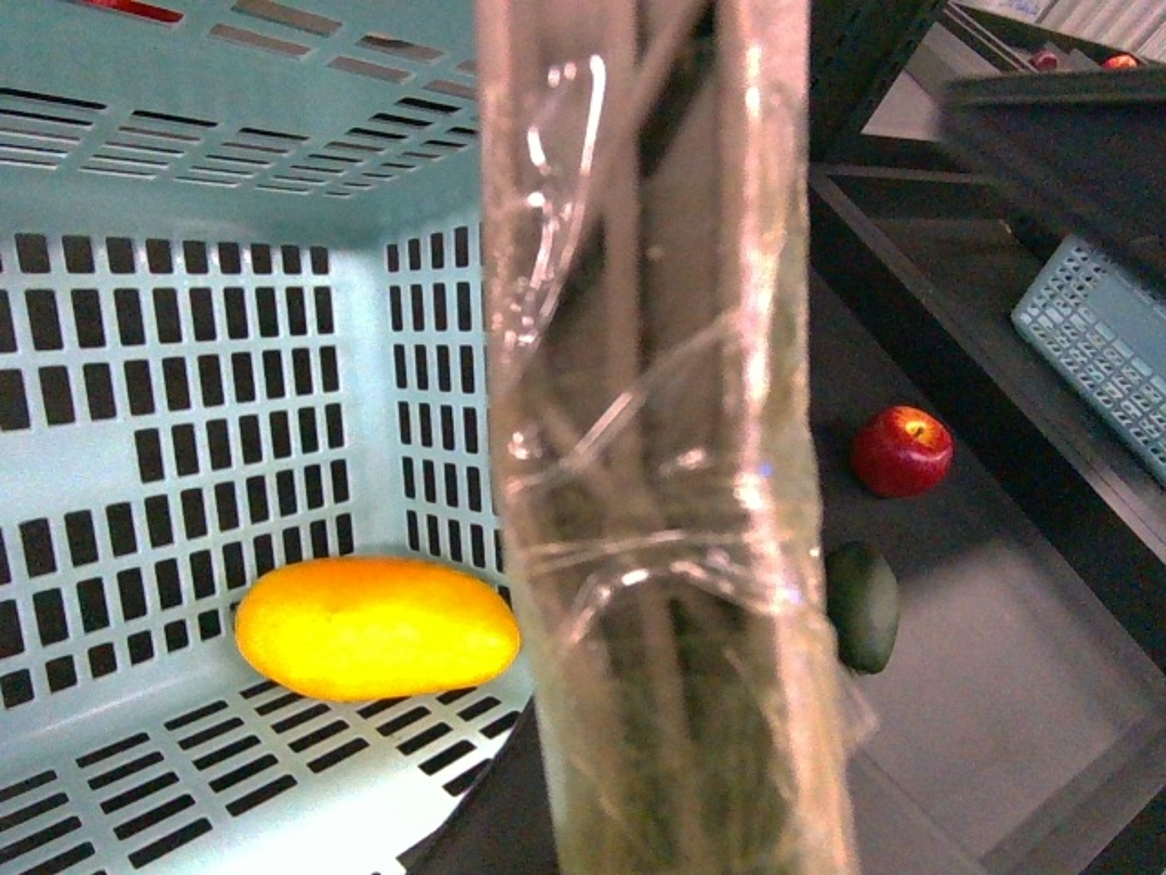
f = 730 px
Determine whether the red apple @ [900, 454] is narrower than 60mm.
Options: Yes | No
No
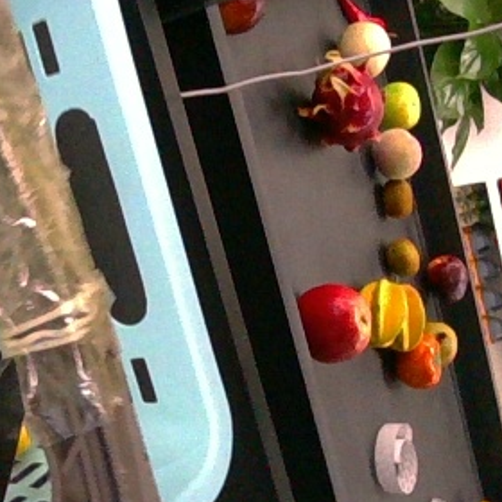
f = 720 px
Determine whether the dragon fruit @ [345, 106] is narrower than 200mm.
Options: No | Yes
Yes
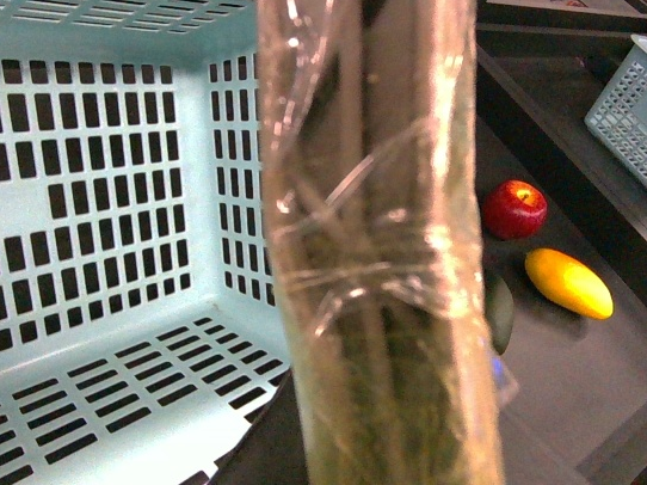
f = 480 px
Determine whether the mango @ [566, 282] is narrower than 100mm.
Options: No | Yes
Yes
